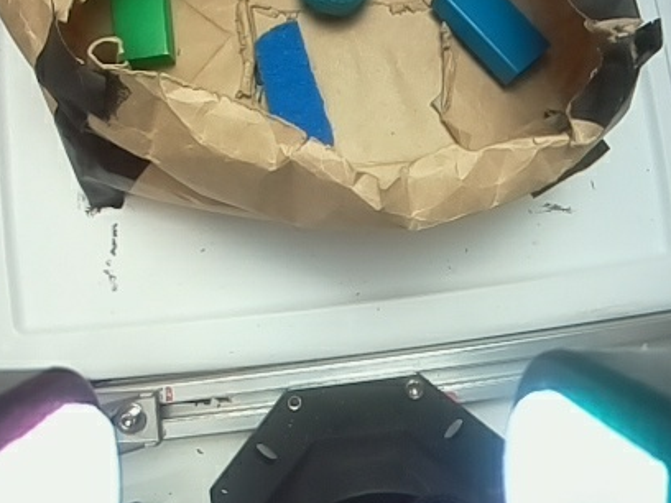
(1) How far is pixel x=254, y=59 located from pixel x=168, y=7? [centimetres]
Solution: 5.6 cm
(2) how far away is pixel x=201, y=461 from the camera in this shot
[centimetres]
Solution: 28.5 cm
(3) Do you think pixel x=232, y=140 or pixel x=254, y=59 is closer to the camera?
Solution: pixel x=232, y=140
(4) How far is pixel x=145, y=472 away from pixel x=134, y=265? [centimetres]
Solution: 11.0 cm
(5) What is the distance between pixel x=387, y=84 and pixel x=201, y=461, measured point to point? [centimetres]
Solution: 22.5 cm
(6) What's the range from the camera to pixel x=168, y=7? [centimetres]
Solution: 28.3 cm
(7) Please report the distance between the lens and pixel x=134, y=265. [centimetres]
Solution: 28.6 cm
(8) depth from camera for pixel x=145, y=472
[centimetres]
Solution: 28.4 cm
